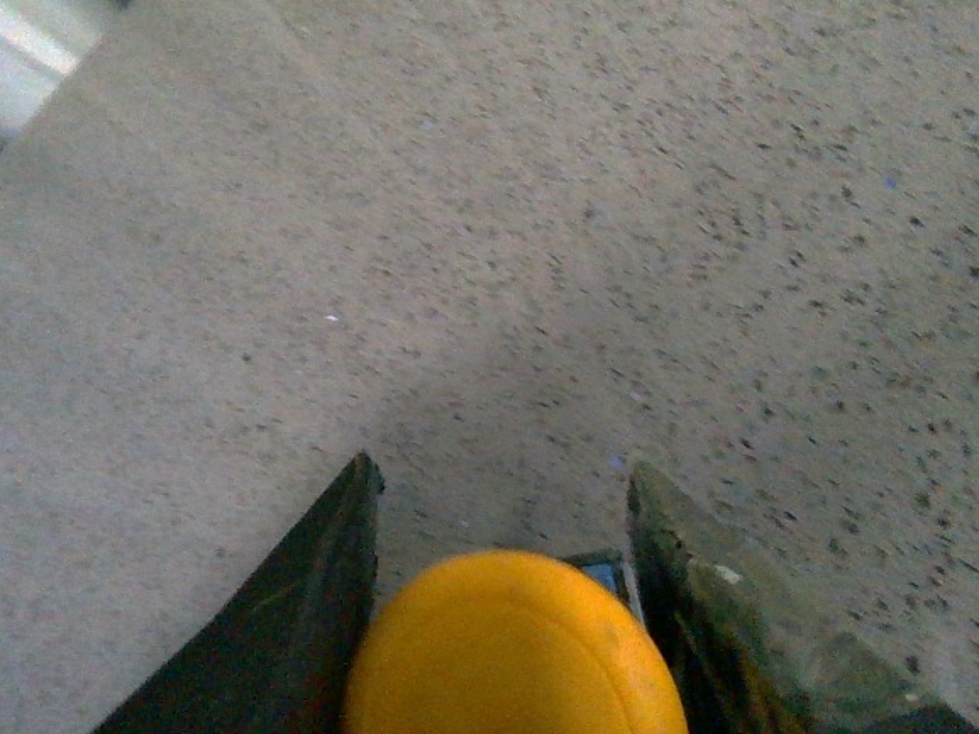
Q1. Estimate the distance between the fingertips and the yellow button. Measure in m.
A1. Around 0.036 m, I'd say.

